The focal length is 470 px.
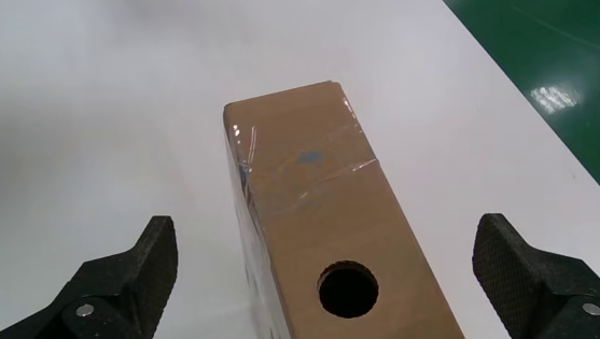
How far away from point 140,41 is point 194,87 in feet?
0.339

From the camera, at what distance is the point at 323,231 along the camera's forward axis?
16.4cm

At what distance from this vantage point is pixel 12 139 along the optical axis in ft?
1.557

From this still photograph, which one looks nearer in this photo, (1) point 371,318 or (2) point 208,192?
(1) point 371,318

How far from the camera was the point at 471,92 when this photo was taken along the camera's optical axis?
492 millimetres

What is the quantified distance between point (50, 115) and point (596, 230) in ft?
1.753

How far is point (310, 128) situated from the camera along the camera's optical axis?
7.53 inches

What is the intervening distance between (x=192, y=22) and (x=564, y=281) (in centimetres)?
53.3

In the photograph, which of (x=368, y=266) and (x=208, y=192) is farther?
(x=208, y=192)

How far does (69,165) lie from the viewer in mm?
455

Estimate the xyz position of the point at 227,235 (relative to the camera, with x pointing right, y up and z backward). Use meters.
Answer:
(-0.063, -0.058, -0.407)

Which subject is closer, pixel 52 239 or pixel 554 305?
pixel 554 305

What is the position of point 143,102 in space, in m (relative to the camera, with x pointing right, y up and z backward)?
(-0.163, 0.069, -0.497)

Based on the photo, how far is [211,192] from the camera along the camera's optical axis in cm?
43.2

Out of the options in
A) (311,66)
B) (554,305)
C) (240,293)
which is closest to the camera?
(554,305)

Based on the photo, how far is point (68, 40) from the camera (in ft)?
1.824

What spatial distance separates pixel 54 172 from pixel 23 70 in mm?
156

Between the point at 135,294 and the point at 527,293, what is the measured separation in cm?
9.6

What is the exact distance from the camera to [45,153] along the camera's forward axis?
46.4cm

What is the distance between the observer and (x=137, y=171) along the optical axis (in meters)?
0.448

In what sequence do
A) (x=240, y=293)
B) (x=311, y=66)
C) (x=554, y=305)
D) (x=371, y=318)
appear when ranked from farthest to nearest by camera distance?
(x=311, y=66)
(x=240, y=293)
(x=371, y=318)
(x=554, y=305)

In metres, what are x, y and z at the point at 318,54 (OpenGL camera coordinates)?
(0.020, 0.126, -0.530)

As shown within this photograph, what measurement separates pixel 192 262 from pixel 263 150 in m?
0.239
